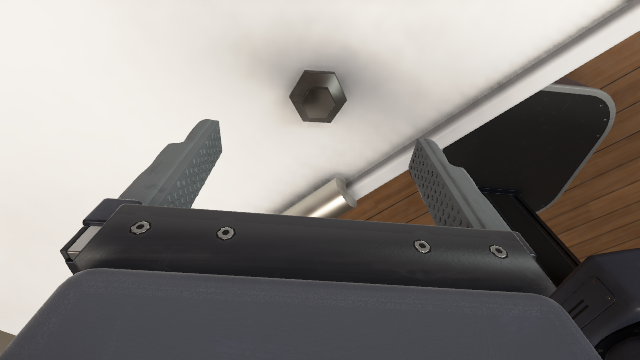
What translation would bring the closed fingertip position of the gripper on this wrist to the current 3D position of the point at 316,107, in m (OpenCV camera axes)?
(-0.002, -0.040, 0.071)

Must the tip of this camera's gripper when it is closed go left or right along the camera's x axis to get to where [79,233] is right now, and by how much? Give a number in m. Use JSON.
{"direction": "left", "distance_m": 0.067}

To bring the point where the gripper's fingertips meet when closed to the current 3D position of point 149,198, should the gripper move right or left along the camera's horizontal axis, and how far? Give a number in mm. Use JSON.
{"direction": "left", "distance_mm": 57}

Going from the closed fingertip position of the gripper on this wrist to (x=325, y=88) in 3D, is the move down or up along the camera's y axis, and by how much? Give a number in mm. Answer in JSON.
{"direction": "up", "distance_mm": 53}

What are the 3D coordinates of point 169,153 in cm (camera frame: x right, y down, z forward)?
(-6.4, -1.1, 12.0)

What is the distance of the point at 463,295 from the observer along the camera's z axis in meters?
0.06

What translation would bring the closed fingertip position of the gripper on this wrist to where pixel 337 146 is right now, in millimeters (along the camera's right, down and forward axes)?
(18, -12, 112)

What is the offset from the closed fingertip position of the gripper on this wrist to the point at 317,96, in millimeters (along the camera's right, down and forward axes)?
(-1, -47, 65)

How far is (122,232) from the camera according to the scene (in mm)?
68

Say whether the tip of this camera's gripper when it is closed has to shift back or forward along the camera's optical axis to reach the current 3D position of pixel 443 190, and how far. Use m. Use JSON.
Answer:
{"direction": "back", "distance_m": 0.037}

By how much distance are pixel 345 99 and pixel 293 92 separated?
44 millimetres

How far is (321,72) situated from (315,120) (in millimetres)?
41

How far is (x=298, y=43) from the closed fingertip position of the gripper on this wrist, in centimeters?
10.6

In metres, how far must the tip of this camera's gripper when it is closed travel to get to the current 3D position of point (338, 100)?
0.09

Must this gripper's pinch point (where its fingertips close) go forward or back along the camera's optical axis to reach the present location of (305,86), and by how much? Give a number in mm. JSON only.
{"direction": "forward", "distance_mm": 68}

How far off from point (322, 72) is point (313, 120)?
0.04 m

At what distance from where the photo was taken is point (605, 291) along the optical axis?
1.190ft

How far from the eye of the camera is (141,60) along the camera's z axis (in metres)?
0.23

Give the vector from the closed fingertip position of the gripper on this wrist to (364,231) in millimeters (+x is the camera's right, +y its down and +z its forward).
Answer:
(13, 34, -87)

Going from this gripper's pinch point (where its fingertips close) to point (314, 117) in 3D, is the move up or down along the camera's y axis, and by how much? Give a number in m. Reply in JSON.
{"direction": "up", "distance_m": 0.032}
